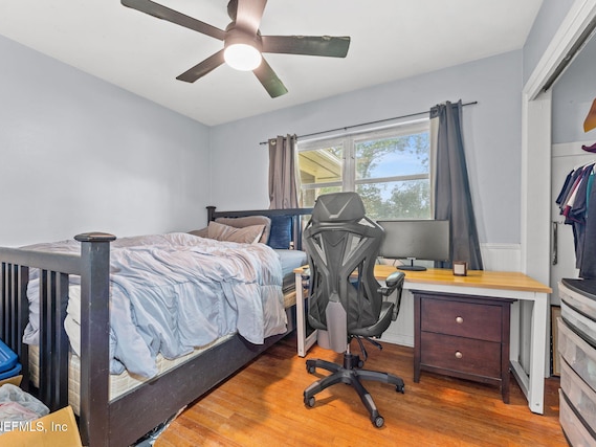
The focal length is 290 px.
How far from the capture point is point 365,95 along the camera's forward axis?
3.04 m

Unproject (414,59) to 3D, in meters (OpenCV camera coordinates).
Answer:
(1.01, -1.43, 2.54)

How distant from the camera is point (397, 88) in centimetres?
288

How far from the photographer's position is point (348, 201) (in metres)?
1.59

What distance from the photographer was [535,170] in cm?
217

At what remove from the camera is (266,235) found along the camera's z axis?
3125mm

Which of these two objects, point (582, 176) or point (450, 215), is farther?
point (450, 215)

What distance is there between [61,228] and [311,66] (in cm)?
269

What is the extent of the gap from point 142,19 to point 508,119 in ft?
9.57

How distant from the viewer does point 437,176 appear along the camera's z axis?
257cm

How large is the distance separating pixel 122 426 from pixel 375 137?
2.99m

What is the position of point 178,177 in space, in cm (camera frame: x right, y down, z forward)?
(-154, -59, 361)

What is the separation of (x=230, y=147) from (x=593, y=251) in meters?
3.61

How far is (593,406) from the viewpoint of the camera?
120 cm

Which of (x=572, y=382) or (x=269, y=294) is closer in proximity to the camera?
(x=572, y=382)

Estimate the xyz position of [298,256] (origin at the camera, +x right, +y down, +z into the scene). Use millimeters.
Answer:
(-6, 327, 2797)

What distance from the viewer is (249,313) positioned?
182 cm

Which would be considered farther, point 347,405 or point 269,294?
point 269,294

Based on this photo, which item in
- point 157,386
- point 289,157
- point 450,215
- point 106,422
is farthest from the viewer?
point 289,157

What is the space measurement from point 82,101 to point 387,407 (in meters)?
3.53

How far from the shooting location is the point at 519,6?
6.43 ft

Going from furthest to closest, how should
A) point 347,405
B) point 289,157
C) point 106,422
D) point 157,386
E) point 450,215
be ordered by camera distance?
1. point 289,157
2. point 450,215
3. point 347,405
4. point 157,386
5. point 106,422

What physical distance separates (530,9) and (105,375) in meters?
3.20
